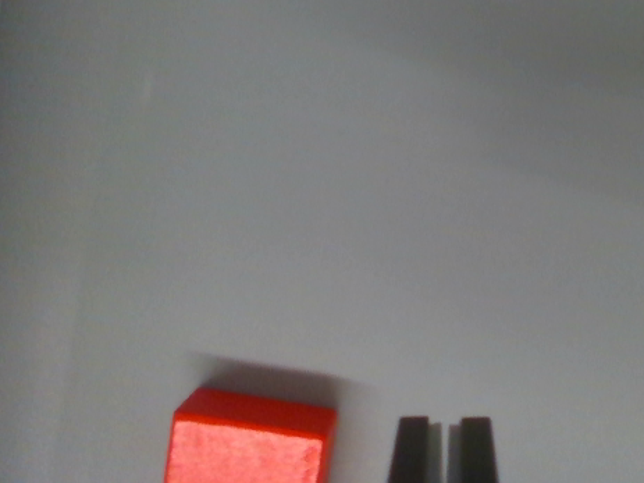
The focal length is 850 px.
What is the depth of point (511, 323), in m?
0.257
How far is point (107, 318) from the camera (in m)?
0.259
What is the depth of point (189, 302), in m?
0.259
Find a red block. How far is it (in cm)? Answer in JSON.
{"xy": [230, 437], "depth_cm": 24.0}
